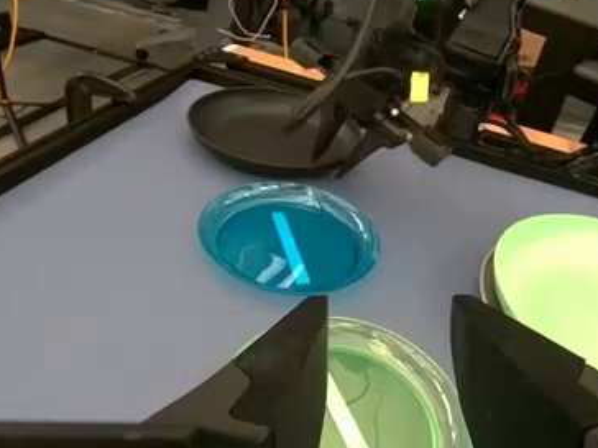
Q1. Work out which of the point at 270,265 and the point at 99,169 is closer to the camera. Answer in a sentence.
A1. Measured from the camera, the closer of the point at 270,265 and the point at 99,169 is the point at 270,265.

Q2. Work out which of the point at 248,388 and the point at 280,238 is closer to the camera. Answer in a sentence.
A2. Measured from the camera, the closer of the point at 248,388 and the point at 280,238 is the point at 248,388.

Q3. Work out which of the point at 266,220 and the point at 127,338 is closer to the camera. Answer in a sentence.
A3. Measured from the camera, the closer of the point at 266,220 and the point at 127,338 is the point at 127,338.

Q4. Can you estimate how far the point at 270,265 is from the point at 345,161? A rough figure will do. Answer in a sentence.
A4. The point at 270,265 lies at a distance from the point at 345,161 of about 16 cm.

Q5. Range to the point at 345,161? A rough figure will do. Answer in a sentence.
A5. The distance between the lens and the point at 345,161 is 55 cm.

